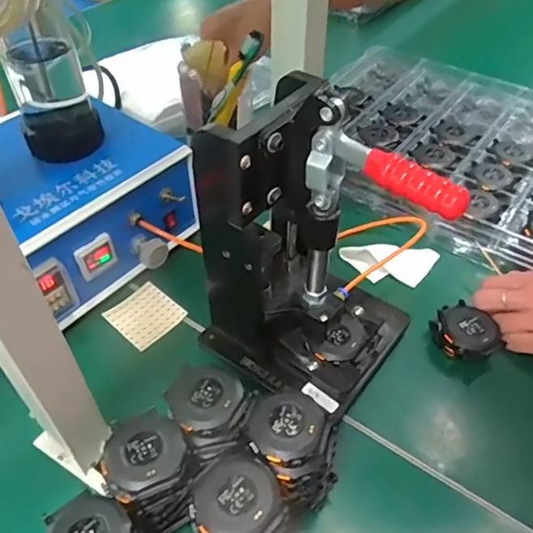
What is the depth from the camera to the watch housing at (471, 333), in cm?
45.3
